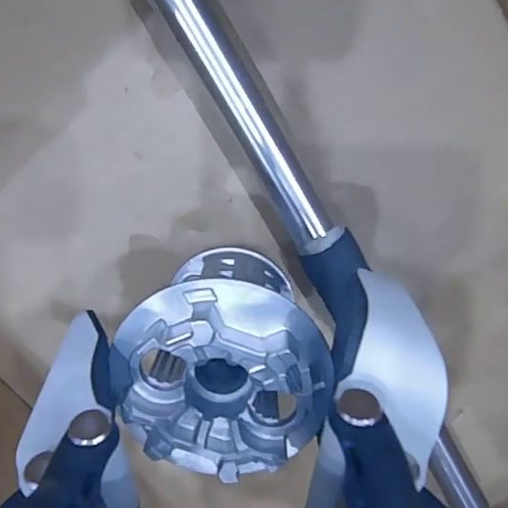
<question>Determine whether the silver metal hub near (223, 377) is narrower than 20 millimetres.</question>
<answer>nope</answer>
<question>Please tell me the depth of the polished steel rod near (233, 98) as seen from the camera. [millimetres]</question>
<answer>roughly 131 millimetres</answer>
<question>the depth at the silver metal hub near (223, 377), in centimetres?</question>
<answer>roughly 12.3 centimetres</answer>
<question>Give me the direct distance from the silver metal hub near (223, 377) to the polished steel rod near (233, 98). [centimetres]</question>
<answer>roughly 7.9 centimetres</answer>
